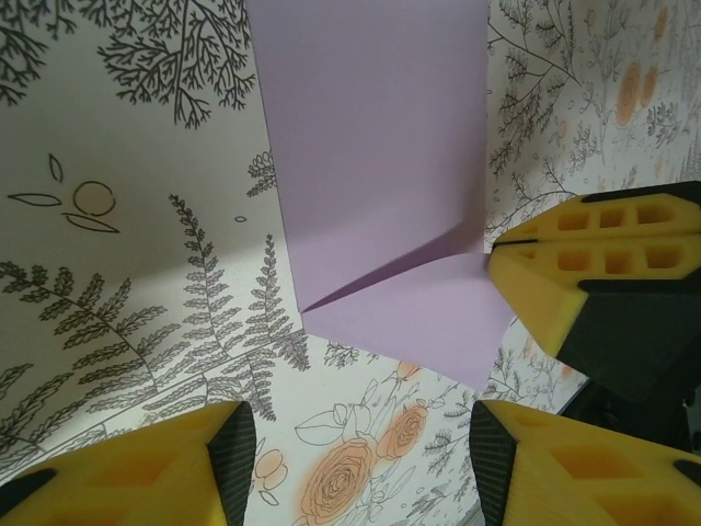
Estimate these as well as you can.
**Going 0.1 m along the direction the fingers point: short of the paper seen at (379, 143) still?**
No

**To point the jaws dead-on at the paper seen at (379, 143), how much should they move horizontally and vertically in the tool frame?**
Right 0.006 m, up 0.047 m

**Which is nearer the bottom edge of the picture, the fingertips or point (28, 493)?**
Point (28, 493)

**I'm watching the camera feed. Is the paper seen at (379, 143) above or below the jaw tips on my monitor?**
Above

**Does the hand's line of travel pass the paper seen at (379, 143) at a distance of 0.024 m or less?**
No

